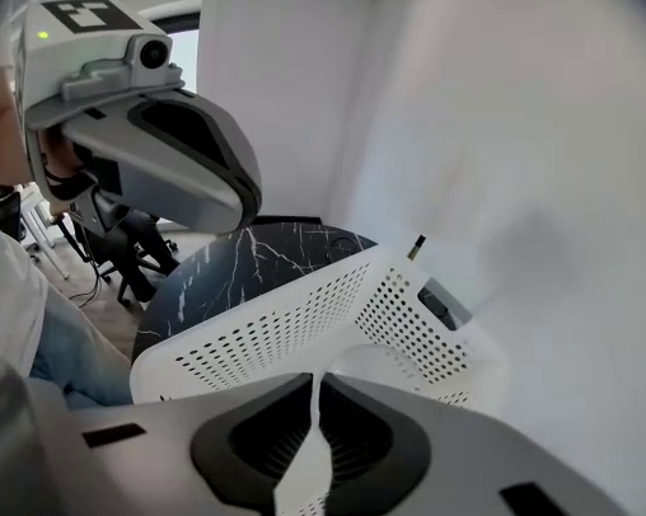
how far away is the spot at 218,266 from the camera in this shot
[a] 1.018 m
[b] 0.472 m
[b]

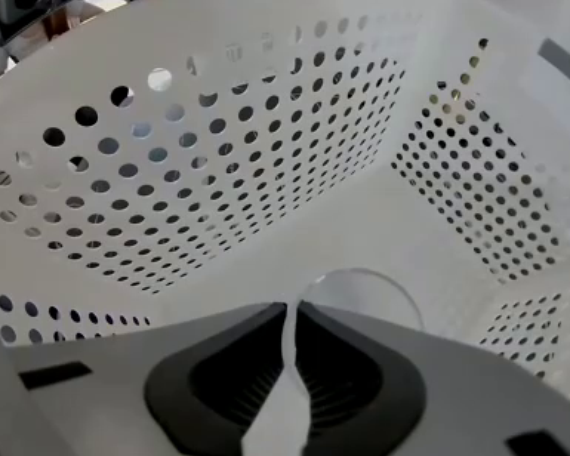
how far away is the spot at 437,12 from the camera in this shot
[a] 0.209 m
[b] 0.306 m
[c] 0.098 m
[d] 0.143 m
[c]

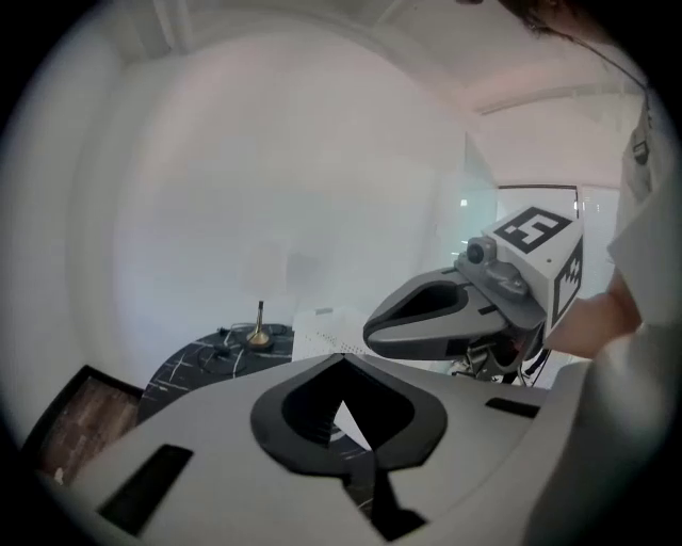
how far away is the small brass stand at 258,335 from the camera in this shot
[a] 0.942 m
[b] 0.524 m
[b]

